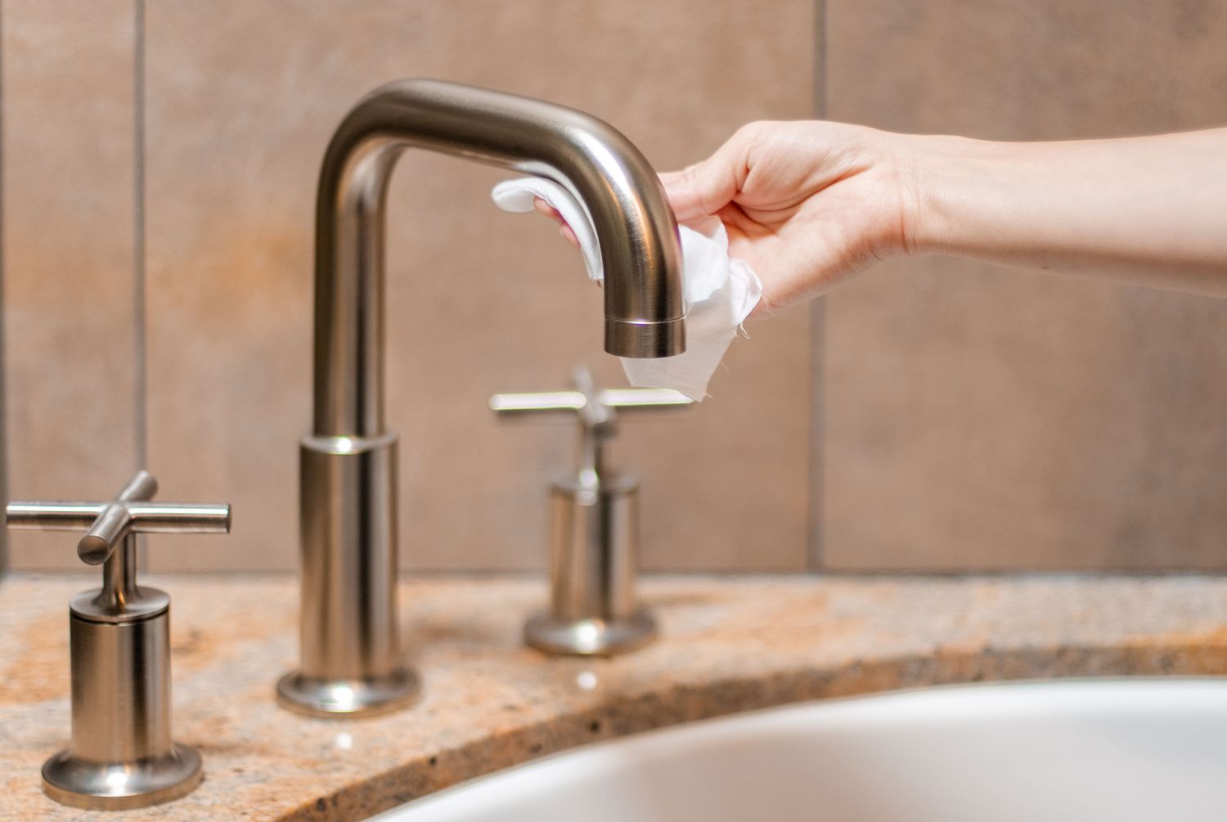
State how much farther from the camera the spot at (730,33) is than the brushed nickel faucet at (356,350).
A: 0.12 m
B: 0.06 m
A: 0.12 m
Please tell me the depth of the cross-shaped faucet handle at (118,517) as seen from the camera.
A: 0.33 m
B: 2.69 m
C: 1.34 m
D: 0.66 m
D: 0.66 m
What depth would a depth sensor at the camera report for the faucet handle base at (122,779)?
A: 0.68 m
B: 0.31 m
A: 0.68 m
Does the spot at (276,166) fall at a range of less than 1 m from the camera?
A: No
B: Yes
B: Yes
